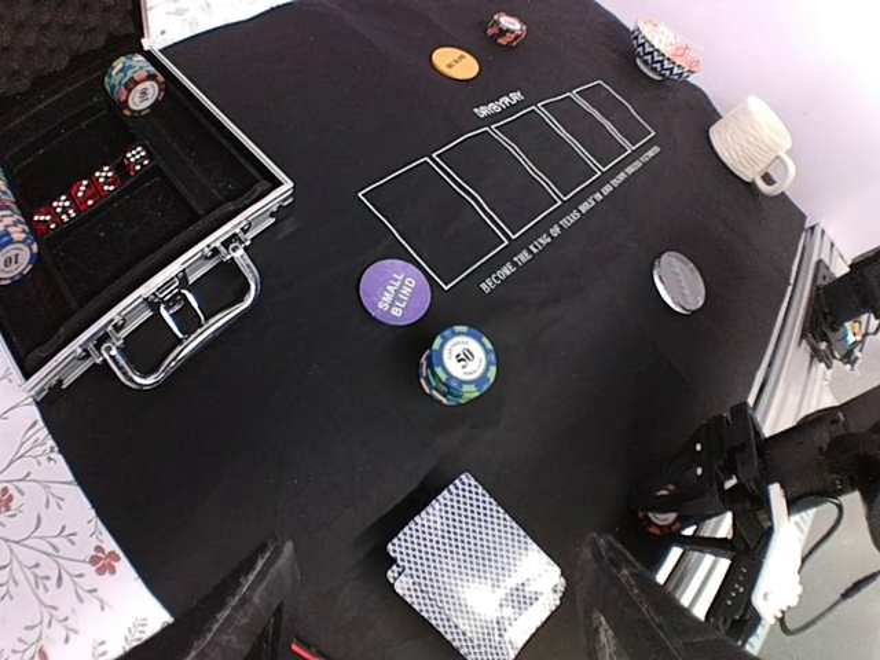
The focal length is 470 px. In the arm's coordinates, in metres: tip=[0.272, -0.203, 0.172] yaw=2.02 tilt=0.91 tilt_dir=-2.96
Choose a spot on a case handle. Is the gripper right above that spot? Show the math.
Case handle: at (209, 329)
Going straight down, the gripper lands at: (345, 535)
Offset right in the picture ~ -0.087 m
Offset up in the picture ~ 0.109 m
Picture right, in the arm's axes = (cos(yaw), sin(yaw)) = (cos(2.02), sin(2.02)) = (-0.434, 0.901)
Picture up, in the arm's axes = (-sin(yaw), cos(yaw)) = (-0.901, -0.434)
Move = offset right * picture right + offset up * picture up = -0.087 * (-0.434, 0.901) + 0.109 * (-0.901, -0.434) = (-0.060, -0.126) m
New position = tip + move = (0.272, -0.203) + (-0.060, -0.126) = (0.212, -0.329) m
Length of the move = sqrt((-0.060)**2 + (-0.126)**2) = 0.140 m
Lined up (within 0.02 m)? 0.140 >= 0.02, so no
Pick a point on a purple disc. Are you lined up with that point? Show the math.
Purple disc: at (395, 289)
Going straight down, the gripper lands at: (345, 535)
Offset right in the picture ~ 0.024 m
Offset up in the picture ~ 0.154 m
Picture right, in the arm's axes = (cos(yaw), sin(yaw)) = (cos(2.02), sin(2.02)) = (-0.434, 0.901)
Picture up, in the arm's axes = (-sin(yaw), cos(yaw)) = (-0.901, -0.434)
Move = offset right * picture right + offset up * picture up = 0.024 * (-0.434, 0.901) + 0.154 * (-0.901, -0.434) = (-0.149, -0.045) m
New position = tip + move = (0.272, -0.203) + (-0.149, -0.045) = (0.123, -0.248) m
Length of the move = sqrt((-0.149)**2 + (-0.045)**2) = 0.156 m
Lined up (within 0.02 m)? 0.156 >= 0.02, so no
